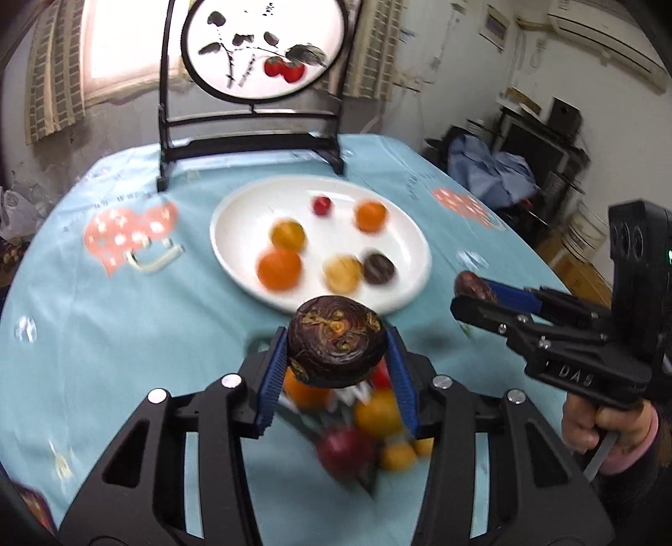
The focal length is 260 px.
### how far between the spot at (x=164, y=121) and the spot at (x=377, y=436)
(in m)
0.53 m

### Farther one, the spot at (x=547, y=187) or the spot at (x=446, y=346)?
the spot at (x=547, y=187)

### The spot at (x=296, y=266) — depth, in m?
0.24 m

